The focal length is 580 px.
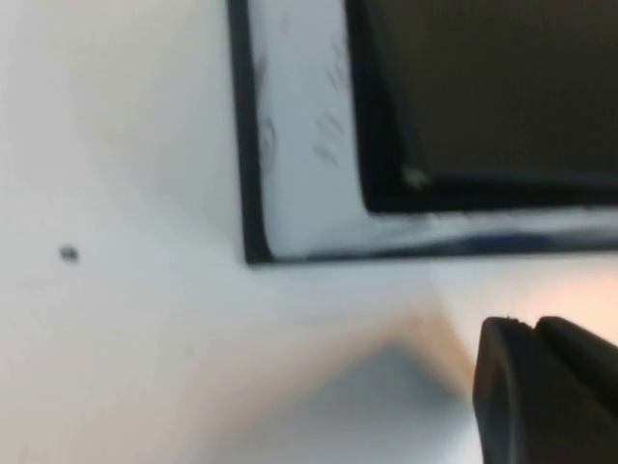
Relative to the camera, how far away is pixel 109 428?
0.09 m

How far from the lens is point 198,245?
0.10m

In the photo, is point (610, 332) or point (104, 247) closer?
point (104, 247)

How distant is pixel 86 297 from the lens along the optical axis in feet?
0.31

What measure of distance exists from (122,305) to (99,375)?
0.45 inches

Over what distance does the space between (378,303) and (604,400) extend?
46 mm

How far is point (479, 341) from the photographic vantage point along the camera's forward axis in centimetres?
12.2

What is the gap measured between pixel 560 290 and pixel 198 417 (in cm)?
8.8

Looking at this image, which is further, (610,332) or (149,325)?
(610,332)

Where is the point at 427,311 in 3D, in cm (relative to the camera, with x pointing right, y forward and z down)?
(2.5, 12.1, 1.5)

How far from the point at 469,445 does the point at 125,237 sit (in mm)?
78

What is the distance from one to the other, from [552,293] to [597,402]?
61 mm

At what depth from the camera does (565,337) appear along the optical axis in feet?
0.33

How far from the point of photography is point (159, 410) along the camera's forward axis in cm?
9.6

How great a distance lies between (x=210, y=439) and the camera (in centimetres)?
9.8

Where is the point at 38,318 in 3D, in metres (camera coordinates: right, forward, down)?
(-0.042, 0.092, 0.012)

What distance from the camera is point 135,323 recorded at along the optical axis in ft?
0.32

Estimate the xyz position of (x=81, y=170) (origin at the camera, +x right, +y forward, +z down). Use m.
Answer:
(-0.038, 0.099, -0.012)

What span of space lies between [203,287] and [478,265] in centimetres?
6.2

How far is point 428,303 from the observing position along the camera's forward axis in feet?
0.40
